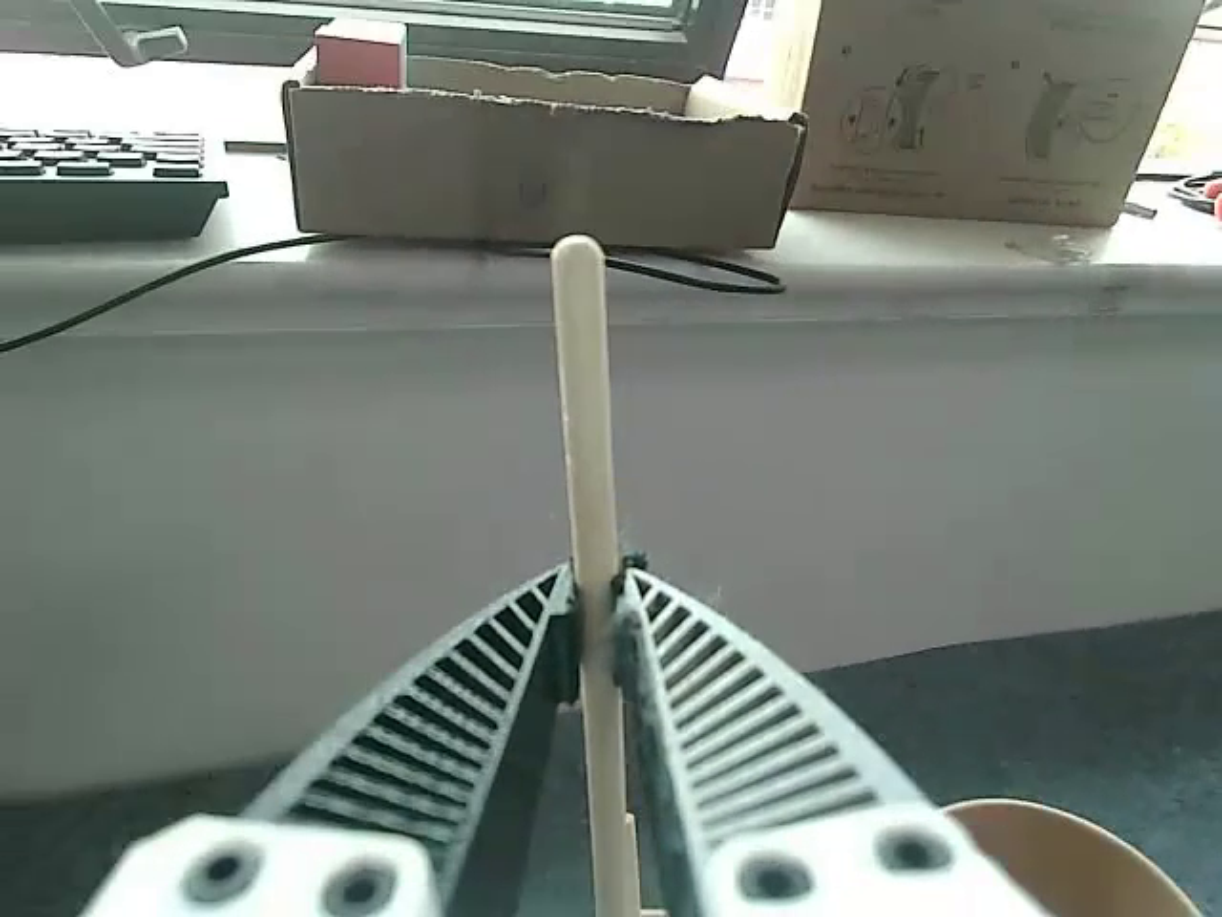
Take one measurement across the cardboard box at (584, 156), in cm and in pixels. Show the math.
True size ≈ 17.1 cm
Endpoints: (288, 141), (795, 168)
Apparent size = sqrt((795 - 288)^2 + (168 - 141)^2) = 508 px
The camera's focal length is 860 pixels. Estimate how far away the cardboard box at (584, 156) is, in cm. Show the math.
Depth = focal length * true size / apparent size = 860 * 17.1 / 508 = 28.9 cm
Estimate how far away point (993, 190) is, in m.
0.41
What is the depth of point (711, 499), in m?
0.44
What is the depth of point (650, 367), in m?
0.39
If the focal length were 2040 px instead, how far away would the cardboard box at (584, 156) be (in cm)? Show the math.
Depth = focal length * true size / apparent size = 2040 * 17.1 / 508 = 68.7 cm
